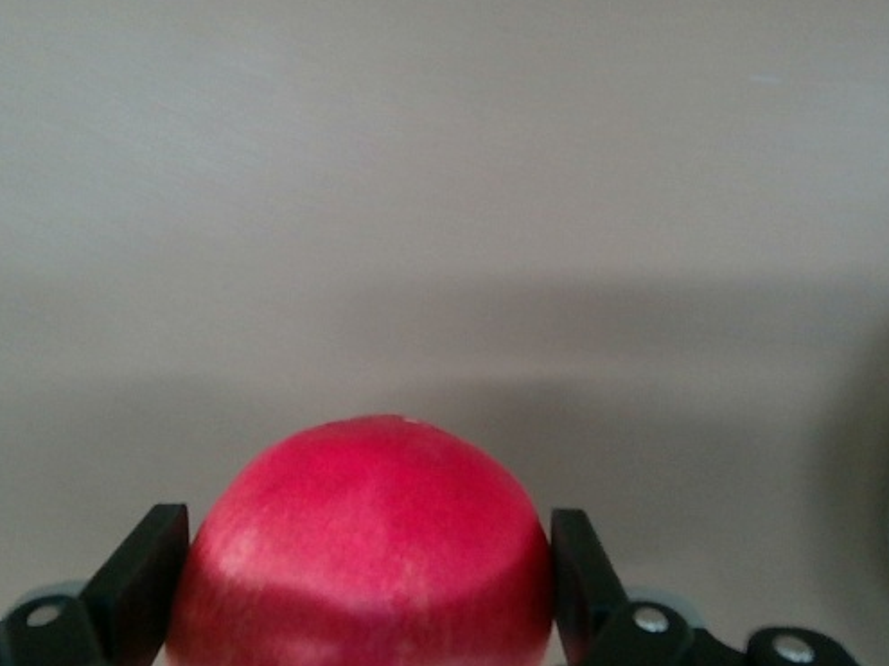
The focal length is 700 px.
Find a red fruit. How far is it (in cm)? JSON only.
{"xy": [367, 569], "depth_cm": 12.4}
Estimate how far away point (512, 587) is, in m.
0.133
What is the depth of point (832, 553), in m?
0.285
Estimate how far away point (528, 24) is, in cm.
27.5
